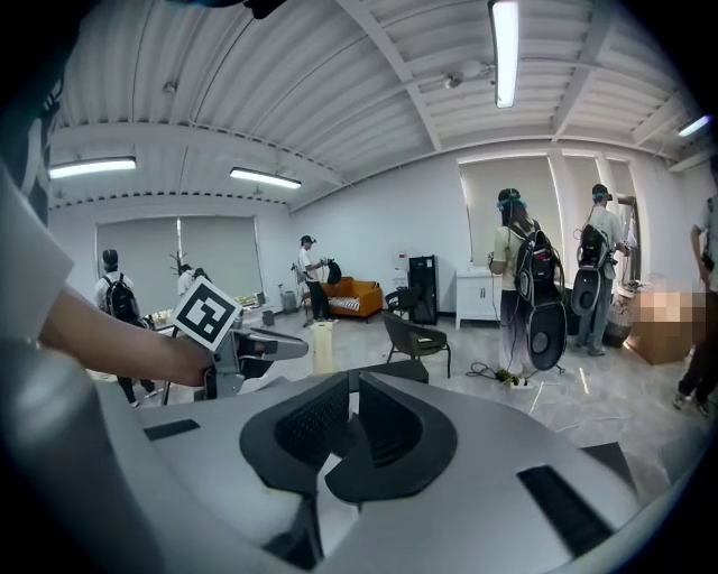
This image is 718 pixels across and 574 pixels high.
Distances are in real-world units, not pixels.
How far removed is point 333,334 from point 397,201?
2471 millimetres

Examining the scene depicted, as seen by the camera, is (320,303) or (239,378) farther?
(320,303)

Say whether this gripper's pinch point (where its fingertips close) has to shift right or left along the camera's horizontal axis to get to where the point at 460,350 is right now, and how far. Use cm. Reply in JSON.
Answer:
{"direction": "right", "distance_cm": 116.2}

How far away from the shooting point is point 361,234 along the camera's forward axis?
3.202 meters

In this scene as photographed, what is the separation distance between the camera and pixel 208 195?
2568 millimetres

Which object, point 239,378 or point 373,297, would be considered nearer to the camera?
point 239,378

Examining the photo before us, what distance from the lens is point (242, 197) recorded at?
3122mm

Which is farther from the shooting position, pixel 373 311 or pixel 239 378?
pixel 373 311

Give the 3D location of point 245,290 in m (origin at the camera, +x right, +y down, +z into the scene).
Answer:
(-2.534, 0.085, 3.499)

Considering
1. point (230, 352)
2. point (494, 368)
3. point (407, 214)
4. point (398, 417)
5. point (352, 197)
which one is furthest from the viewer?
point (352, 197)

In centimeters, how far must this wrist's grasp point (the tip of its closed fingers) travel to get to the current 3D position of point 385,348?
200.9

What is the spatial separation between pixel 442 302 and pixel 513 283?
5.833 feet

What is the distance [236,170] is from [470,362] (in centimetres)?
349.6

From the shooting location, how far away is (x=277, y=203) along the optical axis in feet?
12.598

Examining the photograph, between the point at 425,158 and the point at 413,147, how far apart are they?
290 millimetres

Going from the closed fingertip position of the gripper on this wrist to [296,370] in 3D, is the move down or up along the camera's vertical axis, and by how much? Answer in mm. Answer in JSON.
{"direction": "down", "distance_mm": 850}

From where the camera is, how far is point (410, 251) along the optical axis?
2.776m

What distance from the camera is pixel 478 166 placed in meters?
1.987

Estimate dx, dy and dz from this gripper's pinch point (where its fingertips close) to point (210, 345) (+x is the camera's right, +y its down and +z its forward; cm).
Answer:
(-15.8, 1.4, 4.6)

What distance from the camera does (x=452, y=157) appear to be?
209.7 cm

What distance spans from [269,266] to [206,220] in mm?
1751

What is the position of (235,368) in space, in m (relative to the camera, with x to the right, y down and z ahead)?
(-0.157, 0.106, 0.182)

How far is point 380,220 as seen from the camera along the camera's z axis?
9.667ft

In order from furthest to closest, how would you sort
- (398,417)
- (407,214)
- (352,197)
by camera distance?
(352,197)
(407,214)
(398,417)

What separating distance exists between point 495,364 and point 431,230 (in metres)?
2.093

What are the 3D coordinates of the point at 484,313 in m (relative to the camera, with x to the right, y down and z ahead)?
(1.696, 0.346, 1.915)

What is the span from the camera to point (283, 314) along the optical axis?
155.39 inches
